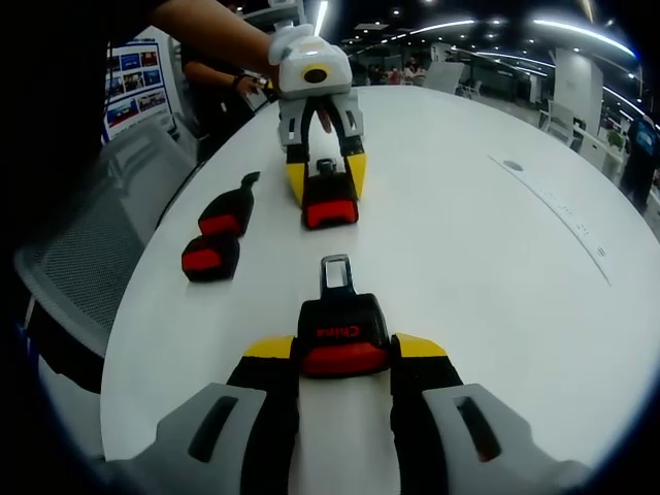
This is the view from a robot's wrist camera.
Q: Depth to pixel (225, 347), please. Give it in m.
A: Approx. 0.132 m
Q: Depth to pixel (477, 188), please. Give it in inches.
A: Approx. 9.2 in
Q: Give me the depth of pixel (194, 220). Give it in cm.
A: Approx. 26.3 cm
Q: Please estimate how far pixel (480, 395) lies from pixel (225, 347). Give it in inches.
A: Approx. 6.2 in
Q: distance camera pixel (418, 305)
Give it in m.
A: Approx. 0.141 m
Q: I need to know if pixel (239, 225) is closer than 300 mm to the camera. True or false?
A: True
